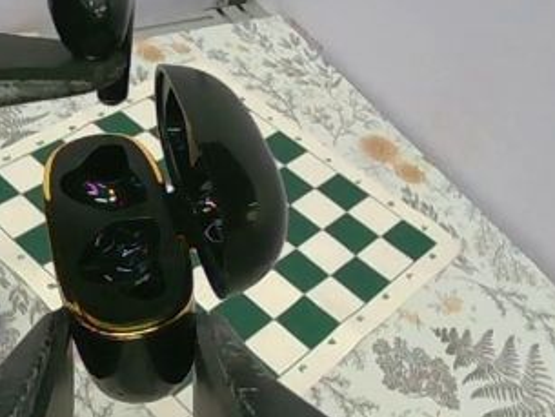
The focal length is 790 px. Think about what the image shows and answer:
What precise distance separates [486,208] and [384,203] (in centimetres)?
10.1

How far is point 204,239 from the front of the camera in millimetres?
131

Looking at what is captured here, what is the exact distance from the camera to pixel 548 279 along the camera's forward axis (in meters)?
0.74

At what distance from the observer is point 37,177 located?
0.66 metres

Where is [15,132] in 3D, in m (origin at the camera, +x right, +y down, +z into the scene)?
(-0.241, -0.071, 0.697)

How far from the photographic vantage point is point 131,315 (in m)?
0.13

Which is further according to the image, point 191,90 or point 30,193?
point 30,193

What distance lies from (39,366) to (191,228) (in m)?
0.04

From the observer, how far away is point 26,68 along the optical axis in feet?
0.42

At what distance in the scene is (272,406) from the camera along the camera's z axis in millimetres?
97

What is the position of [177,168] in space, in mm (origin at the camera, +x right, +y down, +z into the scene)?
(-18, -7, 138)

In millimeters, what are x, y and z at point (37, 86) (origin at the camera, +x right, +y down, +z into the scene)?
(-40, -21, 129)

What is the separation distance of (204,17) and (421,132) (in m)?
0.31

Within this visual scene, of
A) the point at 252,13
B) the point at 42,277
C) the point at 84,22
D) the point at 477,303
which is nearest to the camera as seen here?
the point at 84,22

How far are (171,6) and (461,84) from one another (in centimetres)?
38.3

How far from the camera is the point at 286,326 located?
2.033 ft

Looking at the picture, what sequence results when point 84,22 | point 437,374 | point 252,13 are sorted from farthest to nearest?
point 252,13 → point 437,374 → point 84,22

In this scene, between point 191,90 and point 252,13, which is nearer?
point 191,90

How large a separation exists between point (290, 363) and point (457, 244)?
22.5cm

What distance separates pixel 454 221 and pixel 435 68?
14.9 centimetres

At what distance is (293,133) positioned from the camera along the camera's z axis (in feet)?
2.61

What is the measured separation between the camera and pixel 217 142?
133mm

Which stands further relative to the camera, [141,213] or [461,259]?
[461,259]
